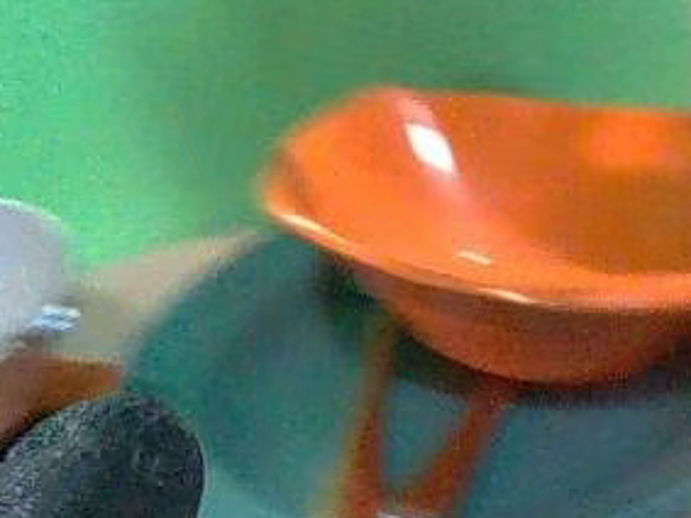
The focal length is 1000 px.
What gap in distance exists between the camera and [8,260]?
1.240ft

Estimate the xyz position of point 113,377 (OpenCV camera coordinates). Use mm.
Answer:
(-81, 42, 354)

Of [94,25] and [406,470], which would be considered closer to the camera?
[406,470]

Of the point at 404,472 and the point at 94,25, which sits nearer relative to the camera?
the point at 404,472

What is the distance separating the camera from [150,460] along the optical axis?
0.288 ft

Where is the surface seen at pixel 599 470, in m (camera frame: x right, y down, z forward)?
(0.076, 0.063, 0.289)

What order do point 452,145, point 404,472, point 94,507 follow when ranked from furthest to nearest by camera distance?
1. point 452,145
2. point 404,472
3. point 94,507

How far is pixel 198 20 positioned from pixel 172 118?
44 millimetres

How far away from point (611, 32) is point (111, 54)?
23.0 centimetres

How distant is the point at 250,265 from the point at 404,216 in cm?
7.5

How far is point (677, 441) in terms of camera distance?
289 mm

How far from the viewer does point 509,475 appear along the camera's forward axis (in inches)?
11.66

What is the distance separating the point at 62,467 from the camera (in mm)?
78

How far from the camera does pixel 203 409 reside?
33.5 centimetres

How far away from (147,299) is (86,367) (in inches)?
3.60

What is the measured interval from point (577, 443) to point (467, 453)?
0.112 feet

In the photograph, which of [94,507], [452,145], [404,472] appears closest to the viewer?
[94,507]

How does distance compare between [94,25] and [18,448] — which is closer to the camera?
[18,448]

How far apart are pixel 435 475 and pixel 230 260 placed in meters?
0.147

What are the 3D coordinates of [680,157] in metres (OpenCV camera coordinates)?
(0.123, -0.037, 0.362)

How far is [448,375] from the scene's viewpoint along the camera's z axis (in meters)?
0.343

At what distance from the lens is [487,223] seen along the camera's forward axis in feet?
1.267

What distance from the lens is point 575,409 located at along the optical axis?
1.030ft
